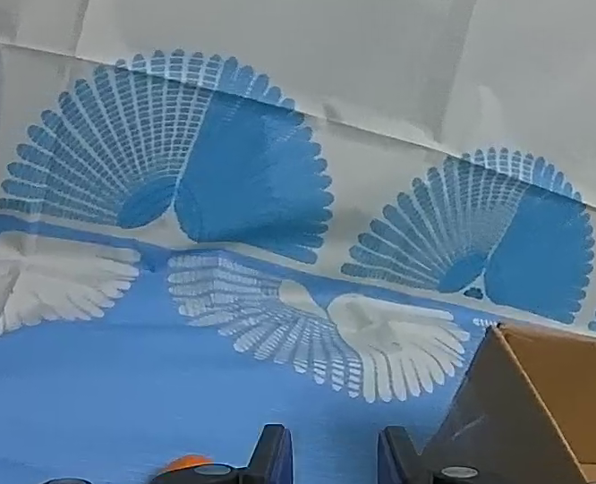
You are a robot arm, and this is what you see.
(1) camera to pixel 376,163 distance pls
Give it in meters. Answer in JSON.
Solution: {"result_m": 0.57}
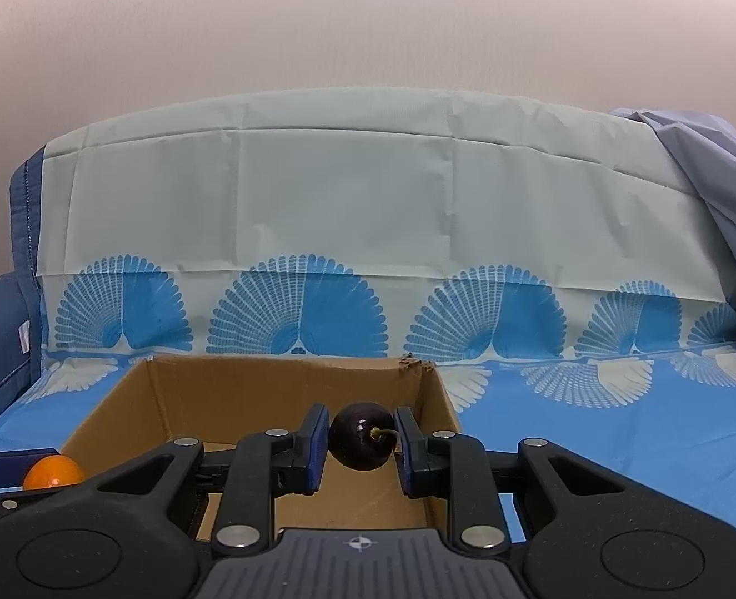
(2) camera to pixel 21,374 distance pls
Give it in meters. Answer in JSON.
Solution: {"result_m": 0.53}
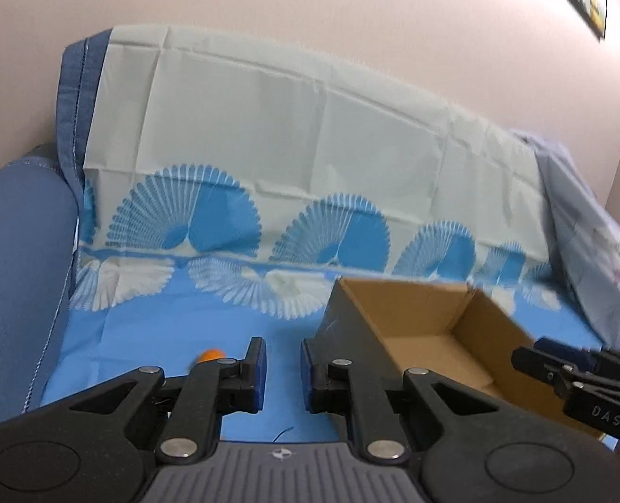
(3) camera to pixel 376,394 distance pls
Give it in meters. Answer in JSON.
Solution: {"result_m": 0.08}
